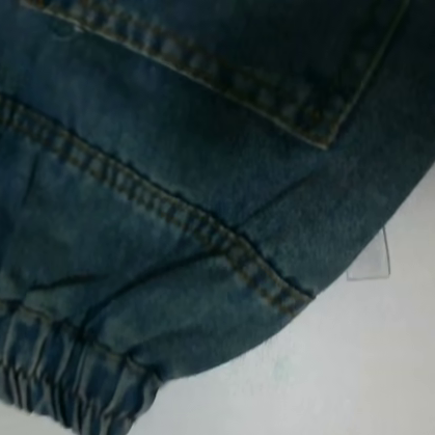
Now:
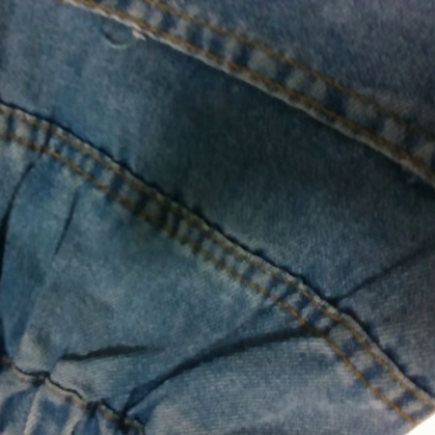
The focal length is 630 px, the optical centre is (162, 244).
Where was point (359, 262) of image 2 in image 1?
[251, 197]
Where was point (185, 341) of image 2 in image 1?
[126, 268]
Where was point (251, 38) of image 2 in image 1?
[163, 29]
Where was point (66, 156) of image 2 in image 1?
[27, 127]
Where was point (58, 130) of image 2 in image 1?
[20, 107]
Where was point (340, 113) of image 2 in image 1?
[229, 85]
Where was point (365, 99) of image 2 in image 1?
[247, 74]
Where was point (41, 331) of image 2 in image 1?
[13, 268]
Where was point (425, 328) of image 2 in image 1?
[292, 241]
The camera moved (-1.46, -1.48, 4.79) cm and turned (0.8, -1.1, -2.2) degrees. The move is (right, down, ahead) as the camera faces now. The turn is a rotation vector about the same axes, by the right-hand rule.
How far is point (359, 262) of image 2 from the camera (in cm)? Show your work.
In image 1: (251, 197)
Lens distortion: small
Without the rotation = (251, 197) rotated by (-0.8, 1.1, 2.2) degrees = (265, 209)
Parallax in x = 265 - 359 = -94 px
Pixels from centre = 265 - 162 = 103 px
Depth = (focal length * move right - pixels from centre * move ahead) / parallax = (630 * (-1.46) - 103 * 4.79) / (-94) = (-919.8 - 493.37) / (-94) = -1413.17 / (-94) = 15.0 cm
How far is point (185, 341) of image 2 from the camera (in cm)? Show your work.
In image 1: (126, 268)
Lens distortion: small
Without the rotation = (126, 268) rotated by (-0.8, 1.1, 2.2) degrees = (137, 276)
Parallax in y = 276 - 341 = -65 px
Pixels from centre = 276 - 244 = 32 px
Depth = (focal length * move down - pixels from centre * move ahead) / parallax = (630 * (-1.48) - 32 * 4.79) / (-65) = (-932.4 - 153.28) / (-65) = -1085.68 / (-65) = 16.7 cm
